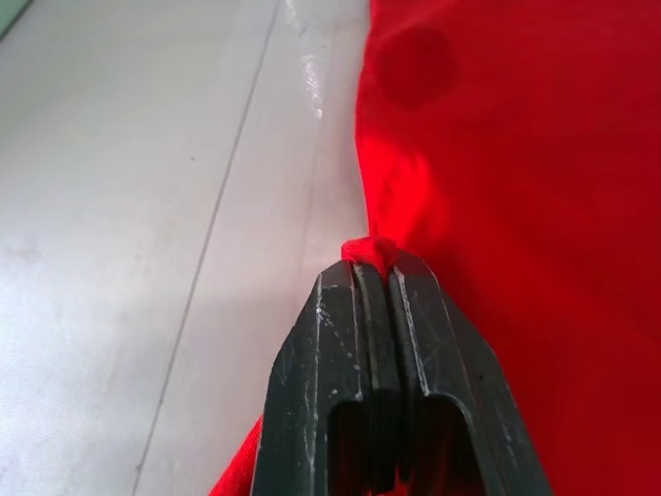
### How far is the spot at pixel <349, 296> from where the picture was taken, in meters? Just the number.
0.068

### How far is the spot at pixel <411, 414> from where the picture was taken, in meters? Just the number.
0.056

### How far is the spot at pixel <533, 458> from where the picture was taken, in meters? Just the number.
0.051

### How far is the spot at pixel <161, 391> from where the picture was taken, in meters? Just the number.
0.123

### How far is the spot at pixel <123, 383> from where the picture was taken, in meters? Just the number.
0.126

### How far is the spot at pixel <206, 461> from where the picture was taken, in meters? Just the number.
0.108

